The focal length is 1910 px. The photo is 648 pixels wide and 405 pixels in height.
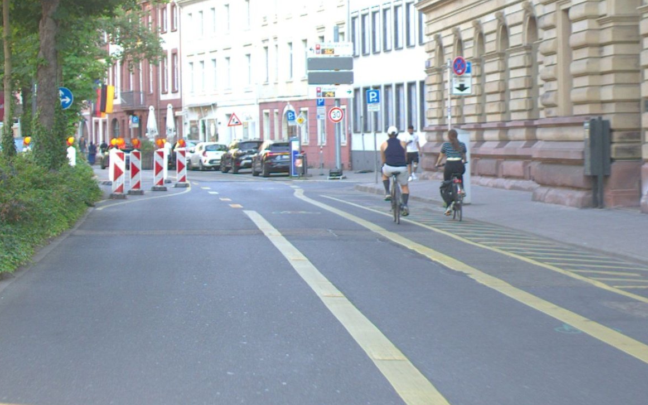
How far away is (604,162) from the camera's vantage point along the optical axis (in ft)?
120

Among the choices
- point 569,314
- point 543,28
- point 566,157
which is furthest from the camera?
point 543,28

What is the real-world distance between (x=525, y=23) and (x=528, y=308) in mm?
33556

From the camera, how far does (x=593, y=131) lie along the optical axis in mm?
37486

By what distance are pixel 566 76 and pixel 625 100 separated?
4251 millimetres

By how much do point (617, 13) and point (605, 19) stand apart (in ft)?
0.89

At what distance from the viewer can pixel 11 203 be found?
23.2 metres

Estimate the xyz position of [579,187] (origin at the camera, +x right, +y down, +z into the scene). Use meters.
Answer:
(5.13, -0.31, 38.28)

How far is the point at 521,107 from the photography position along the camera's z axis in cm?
5021

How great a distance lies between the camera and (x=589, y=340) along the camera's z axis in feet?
46.8

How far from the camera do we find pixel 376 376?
38.9 feet

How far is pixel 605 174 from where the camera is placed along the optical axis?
119 feet

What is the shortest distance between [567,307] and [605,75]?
66.8 ft

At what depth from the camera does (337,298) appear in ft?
57.5

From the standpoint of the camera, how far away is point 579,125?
1520 inches

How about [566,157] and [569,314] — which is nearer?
[569,314]

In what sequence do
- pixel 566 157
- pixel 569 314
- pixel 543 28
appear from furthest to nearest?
pixel 543 28
pixel 566 157
pixel 569 314

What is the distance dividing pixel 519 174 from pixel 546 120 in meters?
2.93

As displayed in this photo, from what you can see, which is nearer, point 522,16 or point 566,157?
point 566,157

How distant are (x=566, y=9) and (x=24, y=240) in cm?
2079

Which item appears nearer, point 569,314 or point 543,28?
point 569,314

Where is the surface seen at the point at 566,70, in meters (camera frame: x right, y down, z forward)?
(5.07, -2.74, 39.84)

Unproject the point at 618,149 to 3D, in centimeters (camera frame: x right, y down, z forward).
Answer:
(550, -97, 3555)
